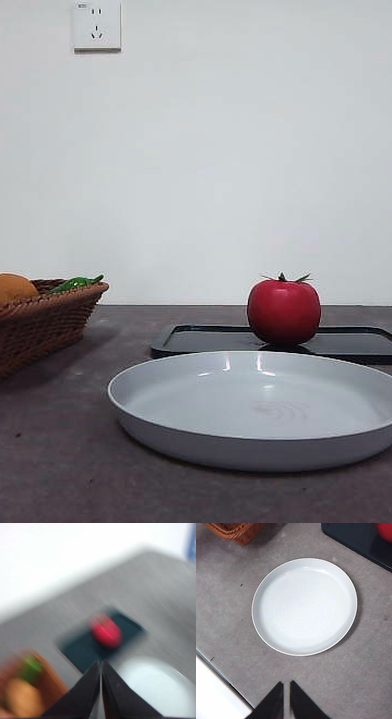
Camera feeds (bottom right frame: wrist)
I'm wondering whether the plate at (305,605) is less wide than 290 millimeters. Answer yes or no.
yes
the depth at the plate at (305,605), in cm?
That's 39.3 centimeters.
